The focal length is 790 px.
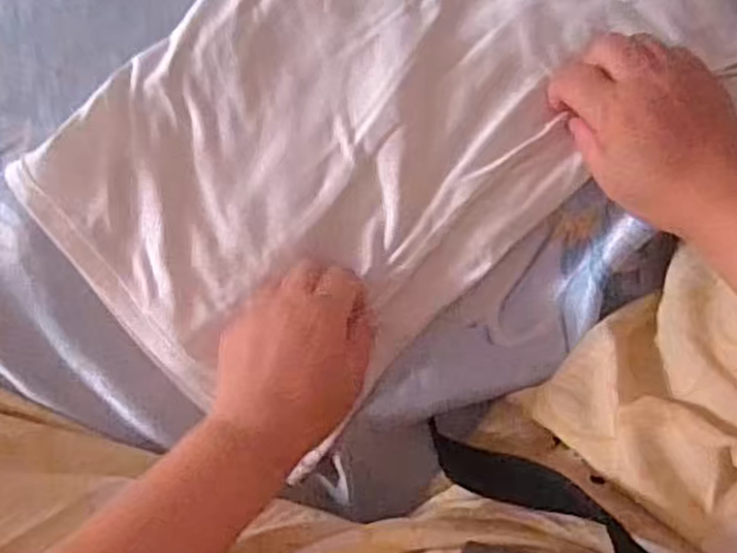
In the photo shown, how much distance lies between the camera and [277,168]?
46.9cm

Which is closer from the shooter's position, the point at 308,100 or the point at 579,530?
the point at 579,530

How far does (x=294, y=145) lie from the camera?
466 millimetres

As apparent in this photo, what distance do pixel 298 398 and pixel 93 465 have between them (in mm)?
142

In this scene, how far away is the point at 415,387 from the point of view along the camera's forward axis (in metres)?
0.487

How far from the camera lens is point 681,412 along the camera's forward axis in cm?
39.1

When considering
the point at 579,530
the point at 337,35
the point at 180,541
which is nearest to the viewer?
the point at 180,541

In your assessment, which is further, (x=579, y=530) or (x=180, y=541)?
(x=579, y=530)

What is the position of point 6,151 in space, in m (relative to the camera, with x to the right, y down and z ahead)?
(-0.215, -0.076, 0.477)

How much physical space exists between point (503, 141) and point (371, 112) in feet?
0.265

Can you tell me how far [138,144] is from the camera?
1.531 ft

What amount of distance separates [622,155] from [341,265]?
176mm

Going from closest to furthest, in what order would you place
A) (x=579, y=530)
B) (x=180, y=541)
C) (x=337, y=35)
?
1. (x=180, y=541)
2. (x=579, y=530)
3. (x=337, y=35)

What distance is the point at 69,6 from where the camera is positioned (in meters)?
0.468

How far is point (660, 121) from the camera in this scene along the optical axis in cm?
39.5

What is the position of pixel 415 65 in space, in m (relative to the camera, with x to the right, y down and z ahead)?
(0.029, -0.125, 0.460)

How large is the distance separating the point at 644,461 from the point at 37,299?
358 millimetres

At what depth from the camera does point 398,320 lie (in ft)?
1.612

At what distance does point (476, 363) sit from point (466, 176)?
0.117m

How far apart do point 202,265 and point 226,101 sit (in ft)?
0.324

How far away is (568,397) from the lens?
444mm

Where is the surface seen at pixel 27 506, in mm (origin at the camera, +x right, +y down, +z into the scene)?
(-184, 124, 439)
